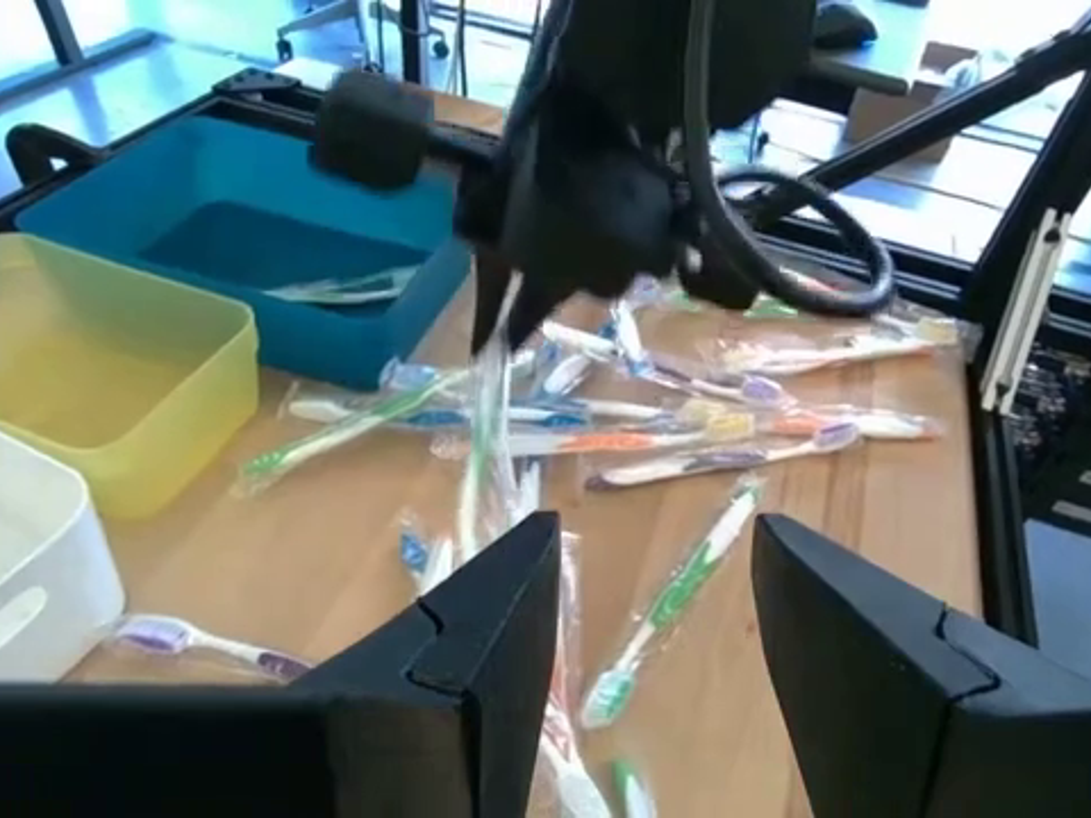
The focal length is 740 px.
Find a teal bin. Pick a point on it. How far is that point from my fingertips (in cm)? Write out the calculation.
Where the fingertips would meet: at (654, 545), depth ≈ 11.0 cm
Teal bin: at (207, 207), depth ≈ 60.4 cm
Ahead = object depth - fingertip depth = 60.4 - 11.0 = 49.4 cm
Right of the fingertips ≈ -32.2 cm
Down from the fingertips ≈ -19.1 cm
Total distance = √(ahead² + right² + down²) = √(49.4² + (-32.2)² + (-19.1)²) = 62.0 cm
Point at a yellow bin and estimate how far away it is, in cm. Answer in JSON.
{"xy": [76, 348], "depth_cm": 47.2}
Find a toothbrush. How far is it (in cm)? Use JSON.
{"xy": [608, 700], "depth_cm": 34.2}
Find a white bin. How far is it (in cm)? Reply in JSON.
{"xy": [12, 594], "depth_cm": 28.3}
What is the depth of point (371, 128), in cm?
25.9
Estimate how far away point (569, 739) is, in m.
0.328
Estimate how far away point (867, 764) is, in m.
0.071
